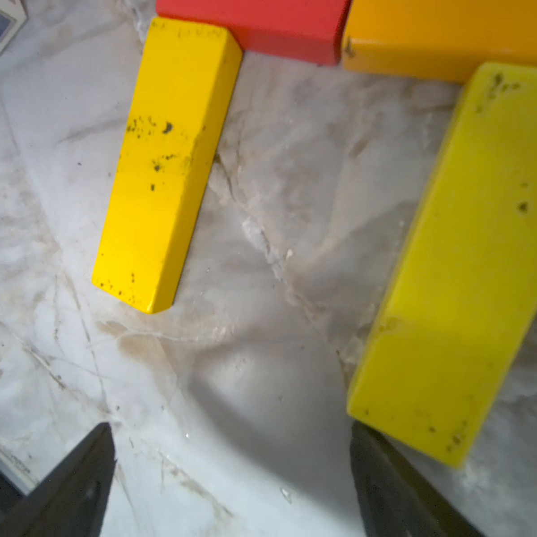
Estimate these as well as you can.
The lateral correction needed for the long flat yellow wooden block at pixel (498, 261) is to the right.
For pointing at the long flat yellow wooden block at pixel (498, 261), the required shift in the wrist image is up.
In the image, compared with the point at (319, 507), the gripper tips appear higher.
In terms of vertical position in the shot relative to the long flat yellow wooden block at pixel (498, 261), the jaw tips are further down.
